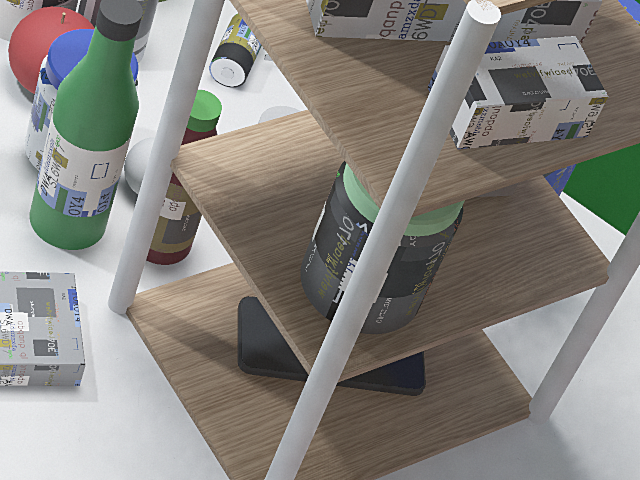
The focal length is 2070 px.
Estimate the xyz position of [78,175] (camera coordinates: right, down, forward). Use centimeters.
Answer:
(-17.7, -4.7, 151.5)

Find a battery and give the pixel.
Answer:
[235,54]

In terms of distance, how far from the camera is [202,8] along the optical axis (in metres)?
1.315

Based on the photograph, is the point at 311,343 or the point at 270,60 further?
the point at 270,60

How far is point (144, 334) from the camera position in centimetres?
153.8

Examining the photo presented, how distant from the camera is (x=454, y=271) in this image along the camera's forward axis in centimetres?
142.5

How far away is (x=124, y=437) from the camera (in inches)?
58.44

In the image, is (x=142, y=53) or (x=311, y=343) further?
(x=142, y=53)

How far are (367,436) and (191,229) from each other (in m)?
0.207

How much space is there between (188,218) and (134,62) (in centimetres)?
12.7

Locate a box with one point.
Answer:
(528, 94)

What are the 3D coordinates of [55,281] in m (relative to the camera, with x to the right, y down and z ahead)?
(-0.195, 0.031, 1.523)

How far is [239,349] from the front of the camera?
5.062 feet

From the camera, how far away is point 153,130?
5.514 feet

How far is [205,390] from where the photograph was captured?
1.520 m

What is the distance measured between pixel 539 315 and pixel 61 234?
389 millimetres

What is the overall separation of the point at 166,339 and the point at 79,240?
0.348ft

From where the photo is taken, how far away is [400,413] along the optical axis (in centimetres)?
155.2
